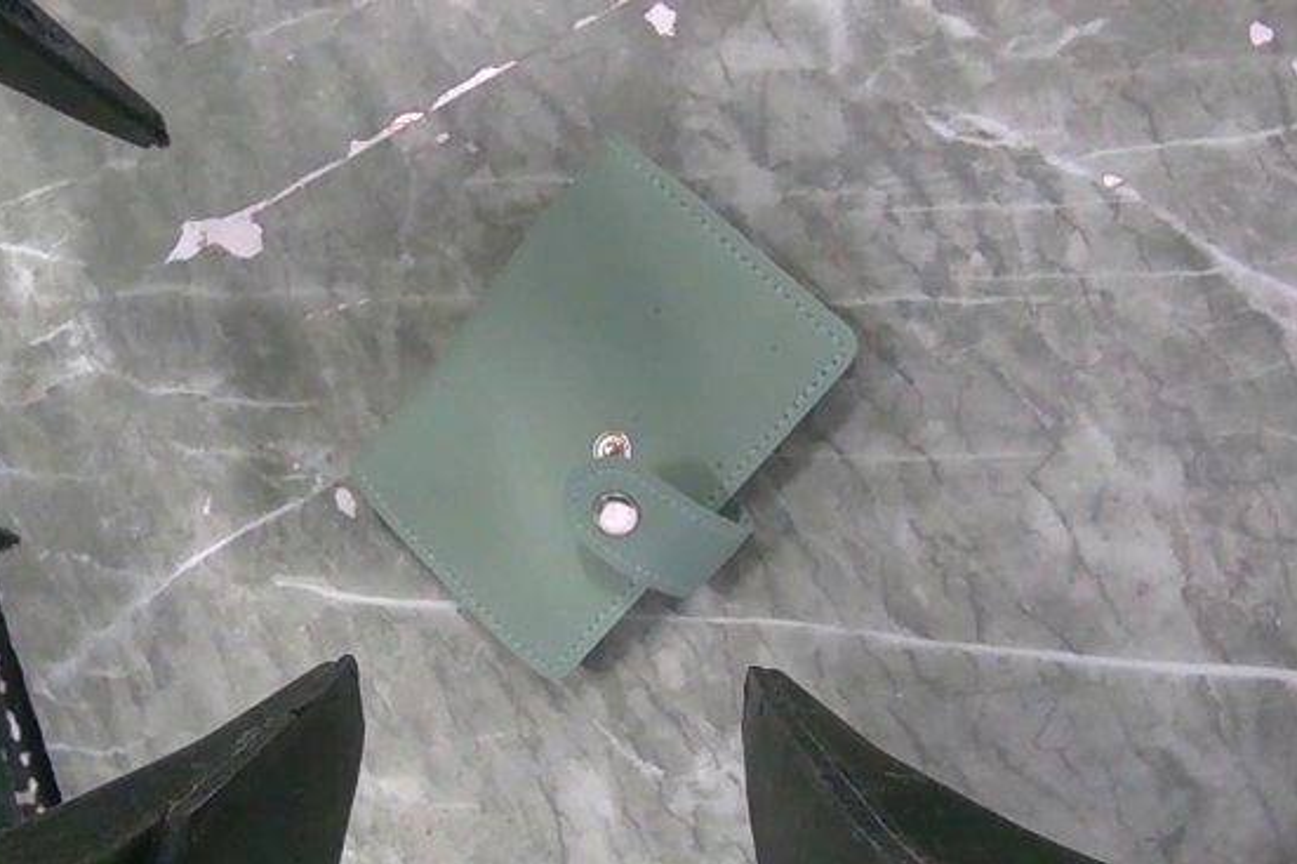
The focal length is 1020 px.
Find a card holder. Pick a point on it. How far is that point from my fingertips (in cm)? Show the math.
Where the fingertips would meet: pixel (546, 689), depth ≈ 14.9 cm
Card holder: pixel (646, 354), depth ≈ 22.5 cm
Forward = object depth - fingertip depth = 22.5 - 14.9 = 7.6 cm
Right of the fingertips ≈ 1.9 cm
Down from the fingertips ≈ -6.4 cm
Distance = sqrt(forward^2 + right^2 + down^2) = sqrt(7.6^2 + 1.9^2 + (-6.4)^2) = 10.1 cm
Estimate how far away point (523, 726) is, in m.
0.263
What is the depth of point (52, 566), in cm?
31.5
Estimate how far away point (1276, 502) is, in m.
0.201
